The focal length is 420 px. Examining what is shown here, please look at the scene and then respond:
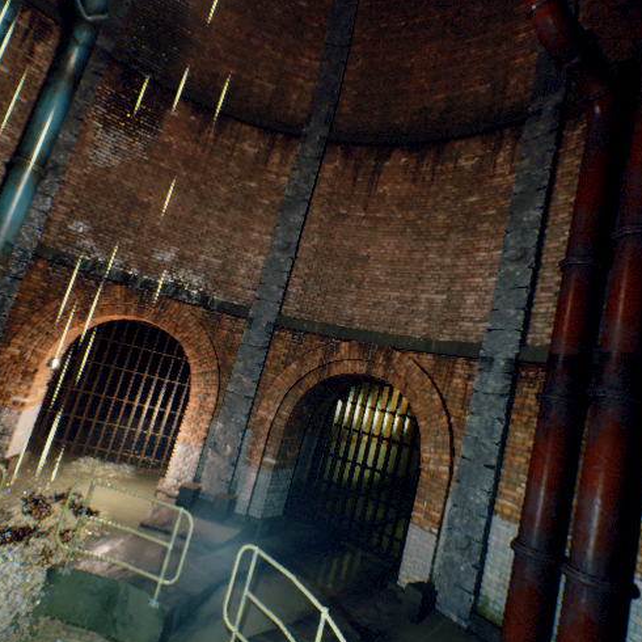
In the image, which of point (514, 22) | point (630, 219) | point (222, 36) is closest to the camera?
point (630, 219)

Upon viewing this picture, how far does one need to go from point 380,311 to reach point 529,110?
495 cm

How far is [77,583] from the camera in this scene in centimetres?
601

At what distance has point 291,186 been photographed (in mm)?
10688

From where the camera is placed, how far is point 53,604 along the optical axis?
234 inches

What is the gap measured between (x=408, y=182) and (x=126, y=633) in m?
9.96

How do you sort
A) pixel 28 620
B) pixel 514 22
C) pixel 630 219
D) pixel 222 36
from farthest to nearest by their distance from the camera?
pixel 222 36 > pixel 514 22 > pixel 28 620 > pixel 630 219

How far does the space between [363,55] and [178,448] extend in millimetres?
10897

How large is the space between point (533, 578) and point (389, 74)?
36.5 feet

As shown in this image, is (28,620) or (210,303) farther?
(210,303)

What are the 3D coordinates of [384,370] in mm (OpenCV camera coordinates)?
(1363, 1058, 8920)

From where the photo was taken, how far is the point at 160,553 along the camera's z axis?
715cm

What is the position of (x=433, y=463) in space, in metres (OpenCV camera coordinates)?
(2.04, 2.59, 7.54)

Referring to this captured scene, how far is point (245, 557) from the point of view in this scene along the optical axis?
26.3ft

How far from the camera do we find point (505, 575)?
20.2ft

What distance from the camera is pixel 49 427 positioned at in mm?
12771

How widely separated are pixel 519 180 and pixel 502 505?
19.3 ft

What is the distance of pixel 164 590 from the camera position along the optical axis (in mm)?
6090

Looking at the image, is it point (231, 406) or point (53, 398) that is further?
point (53, 398)

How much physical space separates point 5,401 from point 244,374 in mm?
4903

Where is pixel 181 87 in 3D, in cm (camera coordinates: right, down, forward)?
(-351, -587, 1076)

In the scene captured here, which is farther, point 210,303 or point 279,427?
point 210,303

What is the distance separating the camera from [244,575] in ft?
24.8
